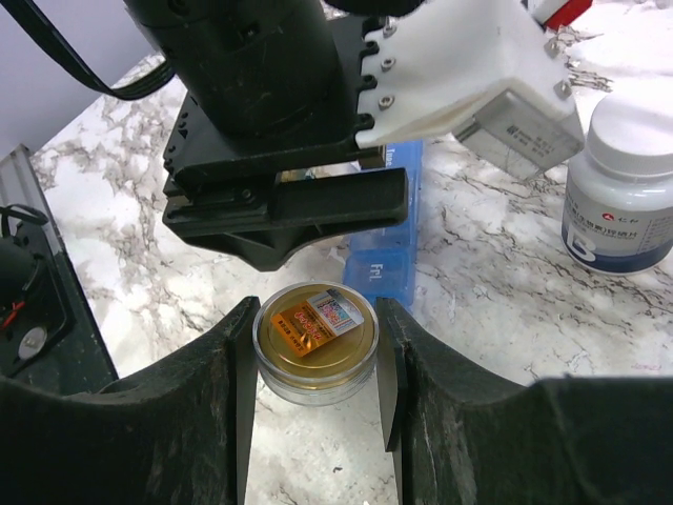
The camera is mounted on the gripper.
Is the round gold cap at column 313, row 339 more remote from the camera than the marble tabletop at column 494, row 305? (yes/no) No
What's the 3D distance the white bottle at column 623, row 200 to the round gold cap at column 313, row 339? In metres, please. ~0.14 m
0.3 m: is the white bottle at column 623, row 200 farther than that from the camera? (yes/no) No
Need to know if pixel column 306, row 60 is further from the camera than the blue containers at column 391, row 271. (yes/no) No
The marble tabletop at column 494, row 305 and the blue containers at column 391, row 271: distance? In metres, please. About 0.06 m.
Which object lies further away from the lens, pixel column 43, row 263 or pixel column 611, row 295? Pixel column 43, row 263 is farther.
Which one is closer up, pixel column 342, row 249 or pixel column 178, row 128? Pixel column 178, row 128, by the look of it.
